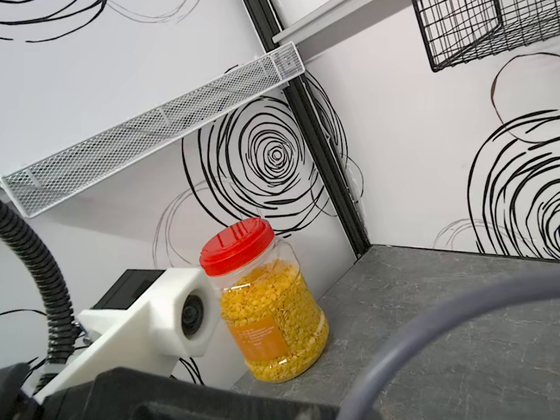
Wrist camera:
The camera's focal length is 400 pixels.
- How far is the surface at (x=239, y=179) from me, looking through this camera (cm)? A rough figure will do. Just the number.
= 74
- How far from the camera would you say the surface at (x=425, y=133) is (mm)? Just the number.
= 640
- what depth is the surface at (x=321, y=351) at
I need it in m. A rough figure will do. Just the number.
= 0.60
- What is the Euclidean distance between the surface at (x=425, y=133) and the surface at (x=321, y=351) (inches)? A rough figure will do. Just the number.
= 14
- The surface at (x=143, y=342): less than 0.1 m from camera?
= no
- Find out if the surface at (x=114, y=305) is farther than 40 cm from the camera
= no
